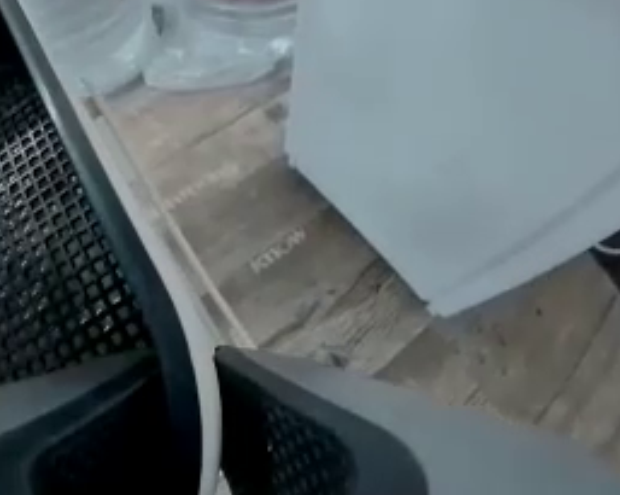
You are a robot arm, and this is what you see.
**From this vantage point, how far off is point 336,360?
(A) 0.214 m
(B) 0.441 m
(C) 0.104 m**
(B) 0.441 m

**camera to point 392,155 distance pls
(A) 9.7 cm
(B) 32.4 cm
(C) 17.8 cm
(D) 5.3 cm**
(B) 32.4 cm

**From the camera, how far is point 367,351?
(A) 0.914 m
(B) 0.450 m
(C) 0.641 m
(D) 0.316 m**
(B) 0.450 m

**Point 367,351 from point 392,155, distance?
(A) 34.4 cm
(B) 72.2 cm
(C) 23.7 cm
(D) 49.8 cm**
(C) 23.7 cm

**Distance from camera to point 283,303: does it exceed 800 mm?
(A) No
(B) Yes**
(A) No

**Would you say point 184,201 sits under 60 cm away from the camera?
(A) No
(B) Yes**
(B) Yes

